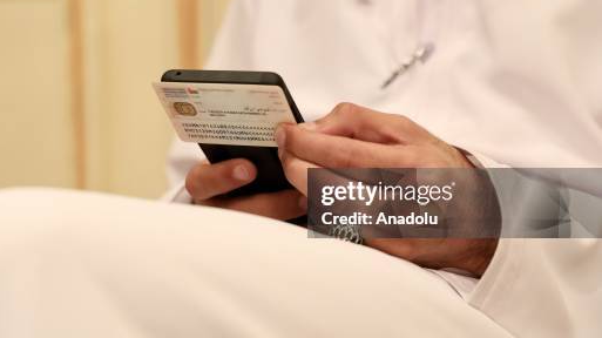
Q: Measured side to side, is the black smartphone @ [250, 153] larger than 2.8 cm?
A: Yes
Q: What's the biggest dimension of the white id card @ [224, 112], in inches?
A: 3.2 in
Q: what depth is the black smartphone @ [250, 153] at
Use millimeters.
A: 863 mm
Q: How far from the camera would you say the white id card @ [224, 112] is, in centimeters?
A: 82.0 cm
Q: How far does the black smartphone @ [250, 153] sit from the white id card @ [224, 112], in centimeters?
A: 5.3 cm
